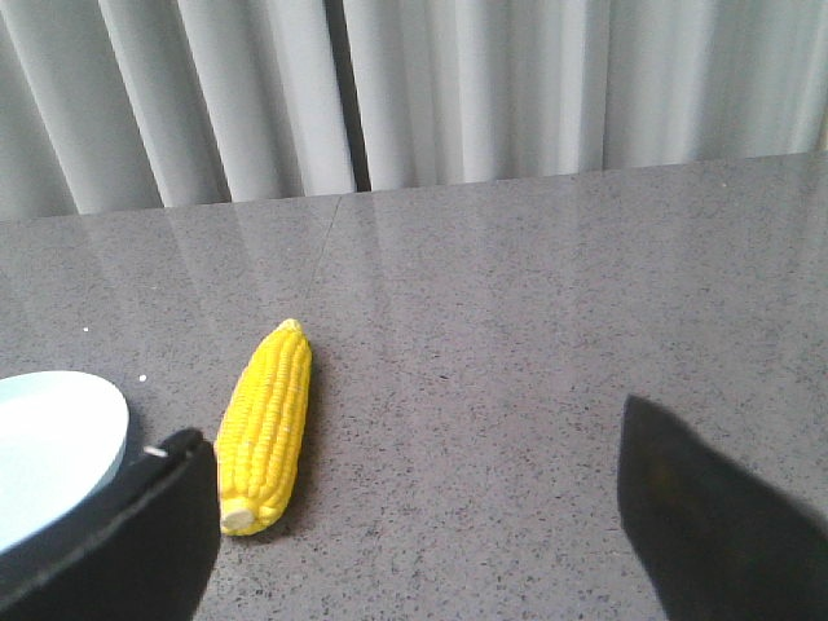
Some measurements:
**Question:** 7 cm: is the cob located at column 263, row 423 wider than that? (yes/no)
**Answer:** no

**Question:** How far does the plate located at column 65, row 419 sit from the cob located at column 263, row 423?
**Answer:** approx. 18.0 cm

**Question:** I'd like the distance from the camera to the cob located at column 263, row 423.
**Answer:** approx. 36.4 cm

